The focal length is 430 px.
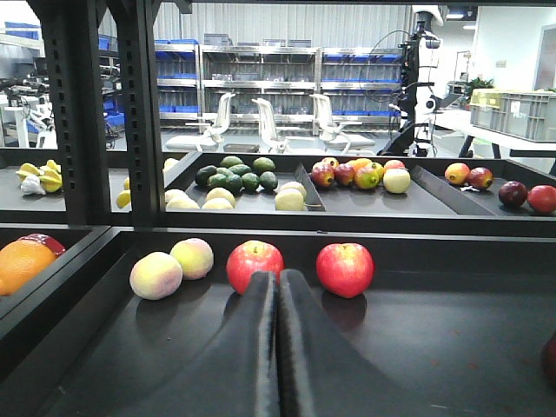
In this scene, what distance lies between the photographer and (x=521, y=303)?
0.721 metres

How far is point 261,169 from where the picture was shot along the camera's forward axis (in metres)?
1.520

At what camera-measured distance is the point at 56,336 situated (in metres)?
0.543

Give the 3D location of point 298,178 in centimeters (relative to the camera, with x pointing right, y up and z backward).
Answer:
(7.8, 5.6, -148.5)

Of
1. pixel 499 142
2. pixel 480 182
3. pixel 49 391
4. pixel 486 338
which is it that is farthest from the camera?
pixel 499 142

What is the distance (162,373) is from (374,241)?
45.0 centimetres

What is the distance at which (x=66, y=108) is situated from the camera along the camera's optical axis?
804 millimetres

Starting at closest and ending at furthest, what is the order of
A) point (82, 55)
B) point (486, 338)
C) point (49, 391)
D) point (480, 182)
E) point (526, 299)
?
point (49, 391) < point (486, 338) < point (526, 299) < point (82, 55) < point (480, 182)

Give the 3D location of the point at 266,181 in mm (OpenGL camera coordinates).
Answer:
(-30, 42, -1339)

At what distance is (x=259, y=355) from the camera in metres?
0.076

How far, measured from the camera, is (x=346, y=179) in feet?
4.627

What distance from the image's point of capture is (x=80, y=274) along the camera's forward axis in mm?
667

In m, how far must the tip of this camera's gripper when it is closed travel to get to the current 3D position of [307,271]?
0.712

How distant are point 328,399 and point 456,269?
2.782 ft

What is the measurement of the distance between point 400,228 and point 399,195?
43.5 centimetres

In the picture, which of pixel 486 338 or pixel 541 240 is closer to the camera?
pixel 486 338

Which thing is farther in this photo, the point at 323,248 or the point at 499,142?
the point at 499,142

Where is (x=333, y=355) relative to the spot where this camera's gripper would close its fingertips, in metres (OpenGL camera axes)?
(0.010, 0.001, 0.044)

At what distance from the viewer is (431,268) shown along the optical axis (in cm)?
83.2

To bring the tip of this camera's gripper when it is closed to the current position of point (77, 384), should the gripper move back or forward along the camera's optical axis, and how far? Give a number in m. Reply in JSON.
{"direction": "forward", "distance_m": 0.397}

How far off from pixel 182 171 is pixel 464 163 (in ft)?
3.218

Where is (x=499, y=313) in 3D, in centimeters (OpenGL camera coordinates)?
(35.5, -18.9, -69.0)

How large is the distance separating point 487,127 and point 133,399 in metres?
2.418

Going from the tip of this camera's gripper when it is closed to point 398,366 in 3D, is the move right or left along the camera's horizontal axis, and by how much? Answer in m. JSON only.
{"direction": "right", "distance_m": 0.159}

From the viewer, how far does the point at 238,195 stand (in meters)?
1.304

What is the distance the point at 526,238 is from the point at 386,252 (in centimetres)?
26.6

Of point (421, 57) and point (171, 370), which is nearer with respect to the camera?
point (171, 370)
